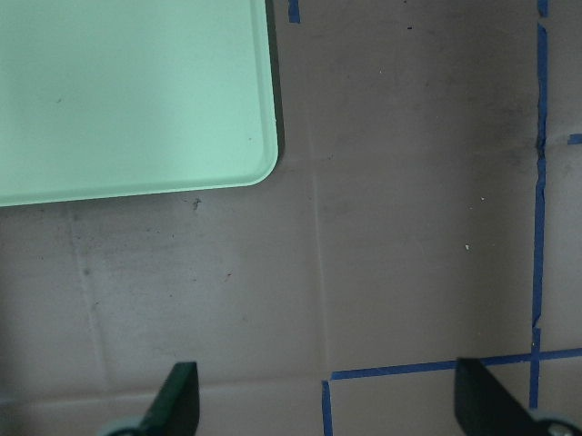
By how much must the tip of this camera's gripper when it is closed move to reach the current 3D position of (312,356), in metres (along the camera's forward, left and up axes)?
(0.311, -0.010, -0.096)

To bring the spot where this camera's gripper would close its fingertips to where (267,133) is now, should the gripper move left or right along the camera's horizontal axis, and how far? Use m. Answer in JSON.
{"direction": "left", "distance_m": 0.036}

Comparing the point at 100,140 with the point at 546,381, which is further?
the point at 546,381

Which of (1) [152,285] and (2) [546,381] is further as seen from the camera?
(2) [546,381]

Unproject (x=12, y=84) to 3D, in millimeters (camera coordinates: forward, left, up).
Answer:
(402, 268, 130)

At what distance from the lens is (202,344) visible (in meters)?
0.47

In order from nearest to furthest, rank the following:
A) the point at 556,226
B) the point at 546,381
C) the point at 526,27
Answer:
the point at 526,27, the point at 556,226, the point at 546,381

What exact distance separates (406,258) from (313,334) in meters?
0.13

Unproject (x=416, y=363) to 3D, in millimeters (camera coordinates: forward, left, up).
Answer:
(477, -140, -163)

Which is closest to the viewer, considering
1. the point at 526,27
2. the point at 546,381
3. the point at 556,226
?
the point at 526,27

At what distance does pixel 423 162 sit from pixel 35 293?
429 millimetres

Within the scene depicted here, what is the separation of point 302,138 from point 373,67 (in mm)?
96

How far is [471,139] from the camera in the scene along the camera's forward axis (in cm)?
42.6

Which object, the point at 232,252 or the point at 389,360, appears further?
the point at 389,360

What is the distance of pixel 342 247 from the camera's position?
44.6cm

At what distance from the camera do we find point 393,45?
1.330 feet

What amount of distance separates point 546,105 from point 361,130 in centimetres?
18.7

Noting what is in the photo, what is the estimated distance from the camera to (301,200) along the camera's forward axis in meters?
0.43

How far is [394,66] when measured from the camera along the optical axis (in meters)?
0.41

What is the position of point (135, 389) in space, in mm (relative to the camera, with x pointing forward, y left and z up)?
(474, 177, -191)

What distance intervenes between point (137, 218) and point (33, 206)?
0.11m

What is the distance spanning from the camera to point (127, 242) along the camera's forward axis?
17.28 inches

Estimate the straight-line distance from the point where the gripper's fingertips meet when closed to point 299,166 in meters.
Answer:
0.29

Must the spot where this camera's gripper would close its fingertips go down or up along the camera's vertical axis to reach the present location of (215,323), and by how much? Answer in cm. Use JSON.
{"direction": "down", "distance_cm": 5.6}

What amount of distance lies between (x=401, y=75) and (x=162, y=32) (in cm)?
23.2

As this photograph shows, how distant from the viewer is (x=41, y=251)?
439 millimetres

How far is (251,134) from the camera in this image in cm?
41.9
